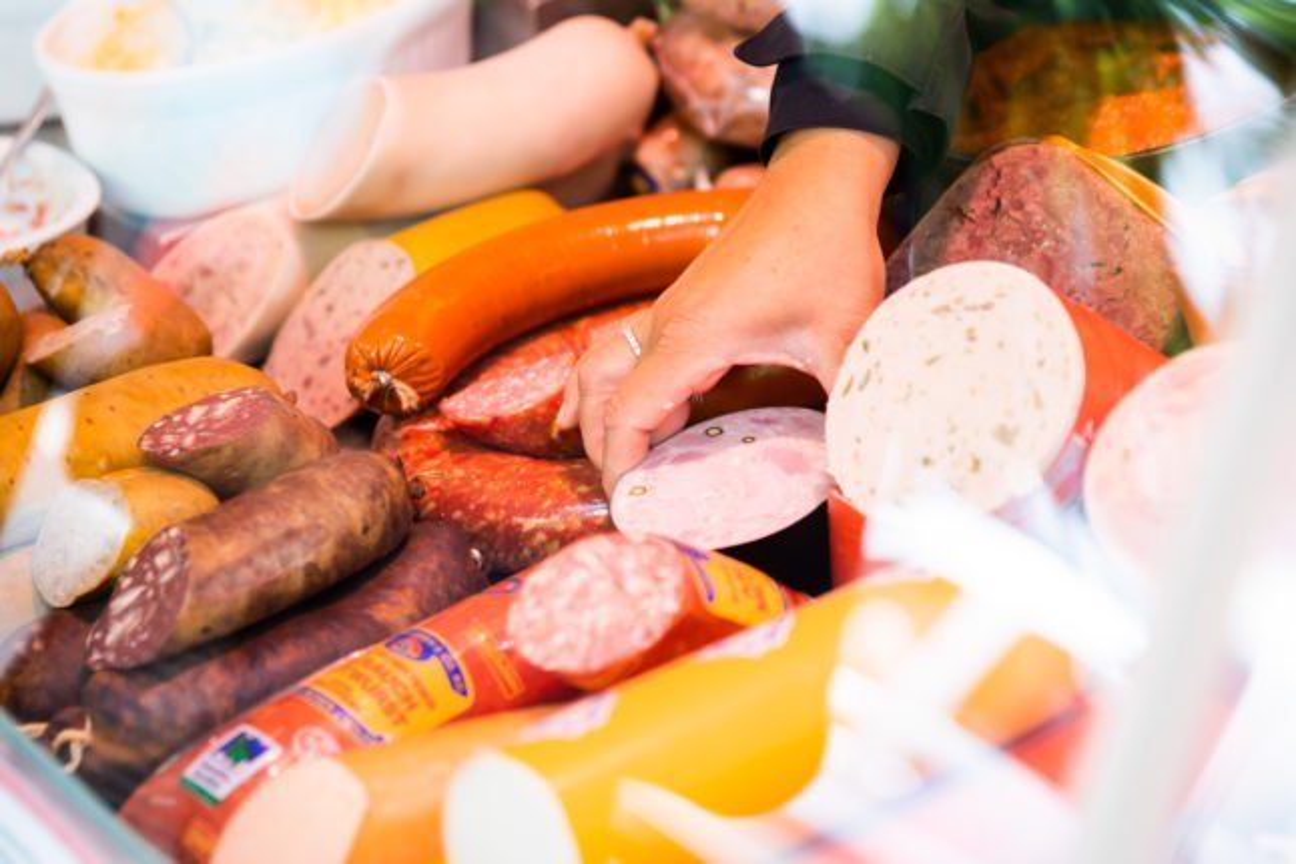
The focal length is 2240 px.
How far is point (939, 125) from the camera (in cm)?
94.4
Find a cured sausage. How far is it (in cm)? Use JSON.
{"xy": [524, 291], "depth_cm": 112.5}
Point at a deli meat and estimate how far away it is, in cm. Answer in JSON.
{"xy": [253, 560], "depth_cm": 82.8}
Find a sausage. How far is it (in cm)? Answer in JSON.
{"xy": [277, 650], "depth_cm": 82.1}
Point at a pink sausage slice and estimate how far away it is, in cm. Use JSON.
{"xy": [729, 480], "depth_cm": 88.4}
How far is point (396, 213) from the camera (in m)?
1.234
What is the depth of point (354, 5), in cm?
117.2
